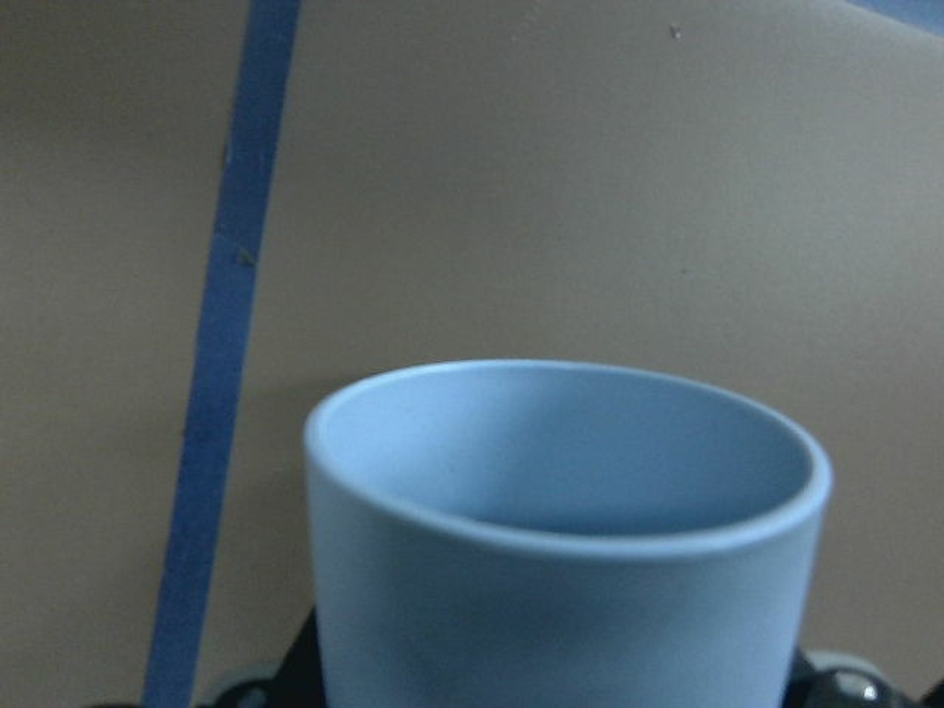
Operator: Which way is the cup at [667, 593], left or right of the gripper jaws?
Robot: right
